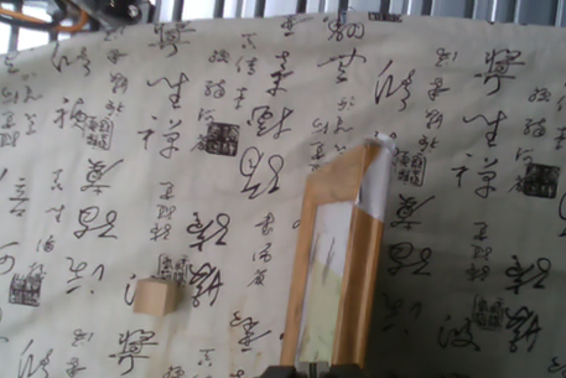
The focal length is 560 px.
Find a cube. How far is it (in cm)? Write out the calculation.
Location: (155, 290)
Edges: (136, 294), (177, 300)
Size in the image = √((177 - 136)² + (300 - 294)²) = 41 px
Actual size ≈ 3.7 cm
Depth = focal length × actual size / size in the image = 560 × 3.7 / 41 = 50.5 cm
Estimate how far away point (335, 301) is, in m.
0.30
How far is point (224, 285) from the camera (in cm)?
54.1
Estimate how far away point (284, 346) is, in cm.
52.9
